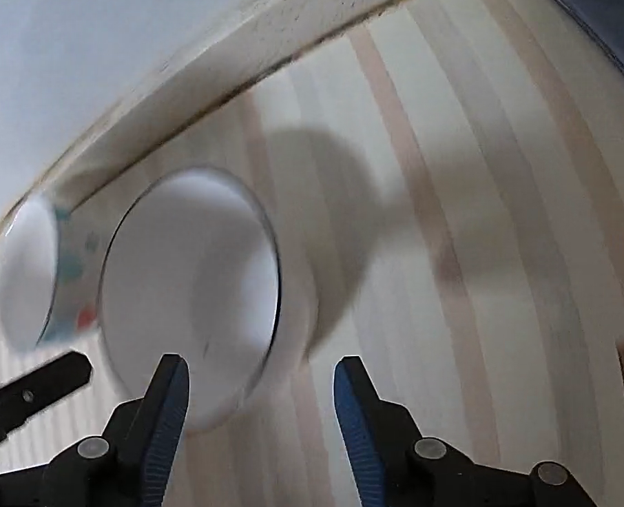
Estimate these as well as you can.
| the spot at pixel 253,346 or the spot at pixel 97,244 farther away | The spot at pixel 97,244 |
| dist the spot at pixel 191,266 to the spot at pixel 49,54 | 0.15 m |
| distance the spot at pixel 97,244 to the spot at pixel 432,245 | 0.21 m |
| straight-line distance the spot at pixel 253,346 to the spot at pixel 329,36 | 0.18 m |
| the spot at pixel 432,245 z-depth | 0.18 m |
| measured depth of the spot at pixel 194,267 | 0.24 m |
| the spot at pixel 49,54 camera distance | 0.19 m |
